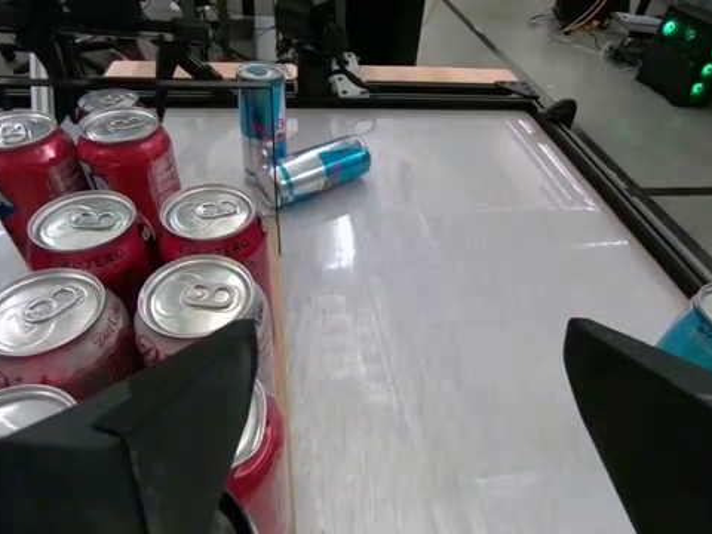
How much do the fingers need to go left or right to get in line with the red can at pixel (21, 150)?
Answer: 23.8cm to the left to line up with the red can at pixel (21, 150).
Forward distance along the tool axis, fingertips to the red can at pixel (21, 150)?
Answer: About 22.6cm, forward only.
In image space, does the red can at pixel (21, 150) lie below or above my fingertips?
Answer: In the frame, the red can at pixel (21, 150) is above the fingertips.
